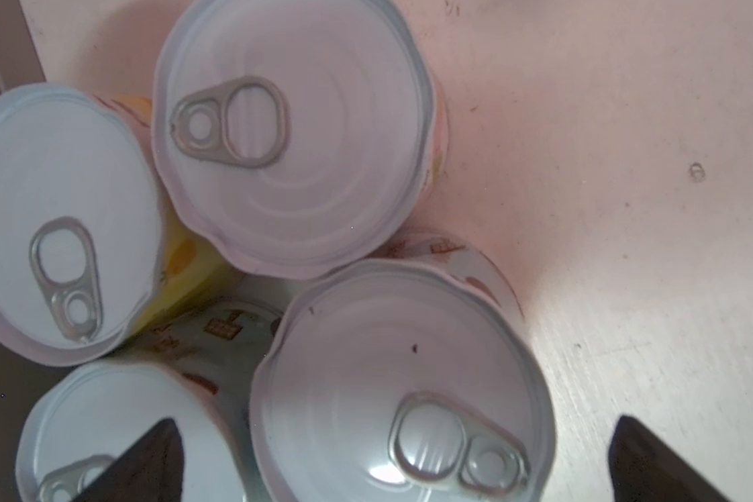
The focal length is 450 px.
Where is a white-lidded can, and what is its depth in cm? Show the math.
Pixel: (403, 429)
Edge pixels: (274, 499), (527, 348)
Span in the image = sqrt((527 - 274)^2 + (499 - 348)^2) = 295 px
True span: about 7.4 cm
Distance from the camera = focal length * true span / span in the image = 450 * 7.4 / 295 = 11.3 cm
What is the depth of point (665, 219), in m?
0.151
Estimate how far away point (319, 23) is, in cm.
11.1
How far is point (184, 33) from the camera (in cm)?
11.7
